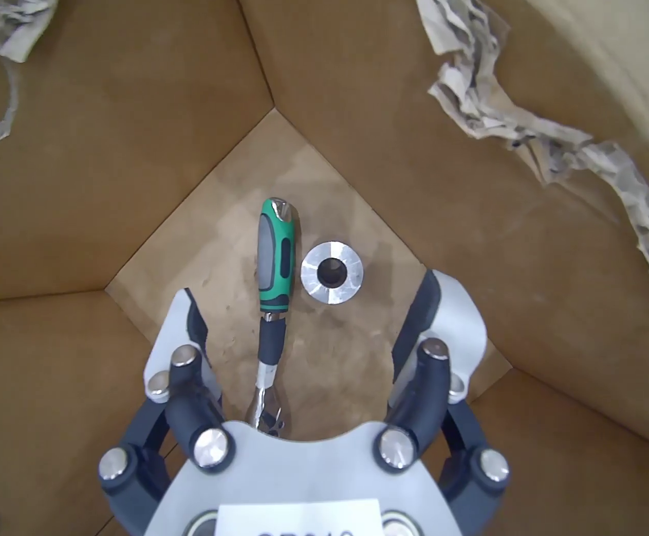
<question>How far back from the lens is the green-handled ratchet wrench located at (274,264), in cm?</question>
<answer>about 17.5 cm</answer>
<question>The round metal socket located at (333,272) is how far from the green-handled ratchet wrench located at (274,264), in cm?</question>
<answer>about 4.9 cm</answer>
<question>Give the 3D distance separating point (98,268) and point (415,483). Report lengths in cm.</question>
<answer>about 24.2 cm</answer>
